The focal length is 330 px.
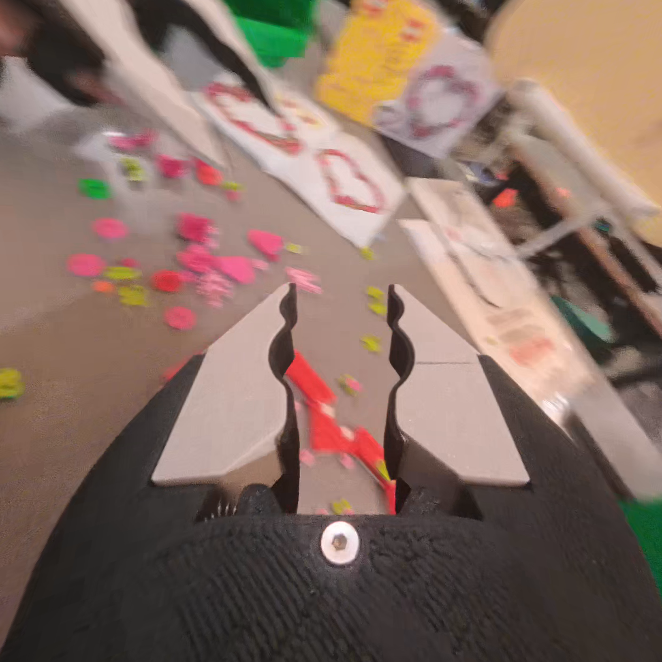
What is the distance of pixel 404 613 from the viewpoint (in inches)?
1.76

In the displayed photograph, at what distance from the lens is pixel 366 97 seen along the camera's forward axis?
0.437m

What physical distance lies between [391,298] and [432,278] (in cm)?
28.0

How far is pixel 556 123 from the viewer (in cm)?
33.1

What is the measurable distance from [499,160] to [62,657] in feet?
13.762

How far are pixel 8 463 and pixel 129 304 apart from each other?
0.094 meters

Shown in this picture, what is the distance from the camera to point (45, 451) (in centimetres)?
16.2

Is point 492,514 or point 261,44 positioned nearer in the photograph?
point 492,514

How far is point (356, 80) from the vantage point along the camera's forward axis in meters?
0.417

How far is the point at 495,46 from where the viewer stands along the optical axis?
0.342 m

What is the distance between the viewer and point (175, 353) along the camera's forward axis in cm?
20.9

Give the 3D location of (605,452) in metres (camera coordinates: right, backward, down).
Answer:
(0.333, -0.389, 0.144)

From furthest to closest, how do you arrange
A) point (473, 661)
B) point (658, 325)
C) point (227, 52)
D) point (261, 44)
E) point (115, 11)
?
point (658, 325)
point (261, 44)
point (227, 52)
point (115, 11)
point (473, 661)

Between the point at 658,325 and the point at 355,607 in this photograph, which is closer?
the point at 355,607

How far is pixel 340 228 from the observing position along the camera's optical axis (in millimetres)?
339

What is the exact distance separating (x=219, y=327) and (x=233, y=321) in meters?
0.012

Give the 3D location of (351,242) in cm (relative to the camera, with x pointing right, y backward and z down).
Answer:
(2.3, -34.0, -9.6)

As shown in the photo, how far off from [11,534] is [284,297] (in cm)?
15.3

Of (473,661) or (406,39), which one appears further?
(406,39)

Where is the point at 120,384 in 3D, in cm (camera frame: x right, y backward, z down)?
(-11.6, -18.8, 2.8)

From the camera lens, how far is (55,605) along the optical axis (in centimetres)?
5.1

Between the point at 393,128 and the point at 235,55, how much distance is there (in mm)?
357

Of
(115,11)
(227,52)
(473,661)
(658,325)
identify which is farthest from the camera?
(658,325)
